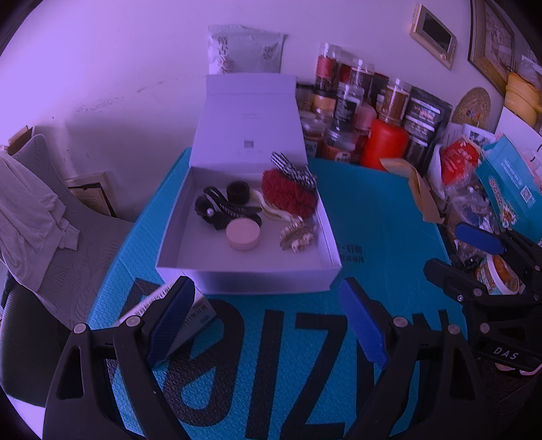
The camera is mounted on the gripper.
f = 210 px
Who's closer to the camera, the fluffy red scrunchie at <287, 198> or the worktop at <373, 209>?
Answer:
The fluffy red scrunchie
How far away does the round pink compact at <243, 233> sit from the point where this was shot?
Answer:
About 31 cm
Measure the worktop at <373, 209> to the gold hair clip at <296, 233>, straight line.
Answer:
About 20 cm
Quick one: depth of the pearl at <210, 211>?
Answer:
About 32 cm
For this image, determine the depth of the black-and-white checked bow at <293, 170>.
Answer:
About 35 cm
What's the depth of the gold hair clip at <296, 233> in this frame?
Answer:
About 32 cm
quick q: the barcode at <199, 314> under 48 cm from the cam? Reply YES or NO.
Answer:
YES
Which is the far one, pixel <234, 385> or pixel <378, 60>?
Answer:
Pixel <378, 60>
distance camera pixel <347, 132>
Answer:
About 44 cm
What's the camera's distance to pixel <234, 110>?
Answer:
About 43 cm
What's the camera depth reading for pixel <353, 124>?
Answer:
About 42 cm
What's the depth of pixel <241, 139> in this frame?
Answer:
About 40 cm
